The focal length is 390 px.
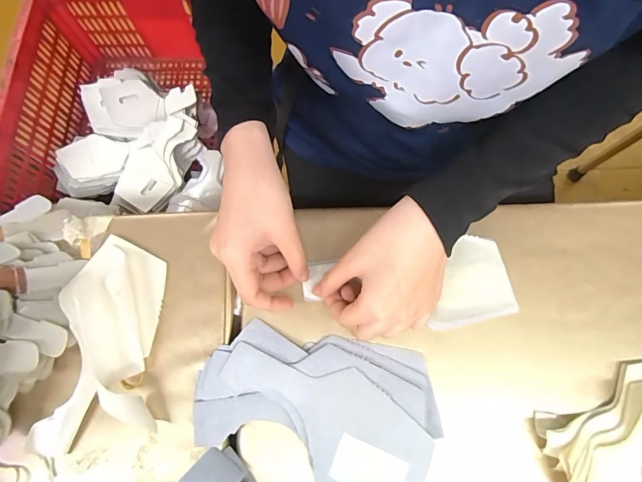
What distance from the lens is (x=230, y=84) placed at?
338 mm

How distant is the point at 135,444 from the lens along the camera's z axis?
0.318m

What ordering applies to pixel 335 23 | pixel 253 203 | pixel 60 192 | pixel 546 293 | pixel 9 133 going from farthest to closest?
pixel 60 192 > pixel 9 133 > pixel 546 293 > pixel 253 203 > pixel 335 23

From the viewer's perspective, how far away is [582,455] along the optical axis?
0.297 m

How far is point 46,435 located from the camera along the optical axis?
0.304 meters

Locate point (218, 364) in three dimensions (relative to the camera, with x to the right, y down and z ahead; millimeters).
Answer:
(-88, 105, 326)

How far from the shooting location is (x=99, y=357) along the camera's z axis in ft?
1.072

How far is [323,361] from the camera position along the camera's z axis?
326mm

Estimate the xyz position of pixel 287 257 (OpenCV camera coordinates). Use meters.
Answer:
(-0.028, 0.014, 0.327)

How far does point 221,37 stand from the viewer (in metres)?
0.340

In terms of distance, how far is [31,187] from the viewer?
26.80 inches

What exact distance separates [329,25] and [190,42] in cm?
63.4

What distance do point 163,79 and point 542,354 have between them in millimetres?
851

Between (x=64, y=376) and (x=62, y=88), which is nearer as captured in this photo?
(x=64, y=376)

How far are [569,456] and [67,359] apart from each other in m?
0.418

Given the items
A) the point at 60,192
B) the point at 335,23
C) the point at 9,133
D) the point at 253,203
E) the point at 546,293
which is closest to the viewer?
the point at 335,23

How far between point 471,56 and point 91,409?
398mm

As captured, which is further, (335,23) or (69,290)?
(69,290)

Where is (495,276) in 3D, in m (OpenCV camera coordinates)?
(0.156, 0.032, 0.351)

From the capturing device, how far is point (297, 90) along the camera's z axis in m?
0.409

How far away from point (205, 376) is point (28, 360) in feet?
0.462

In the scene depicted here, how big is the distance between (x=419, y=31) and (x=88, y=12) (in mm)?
754
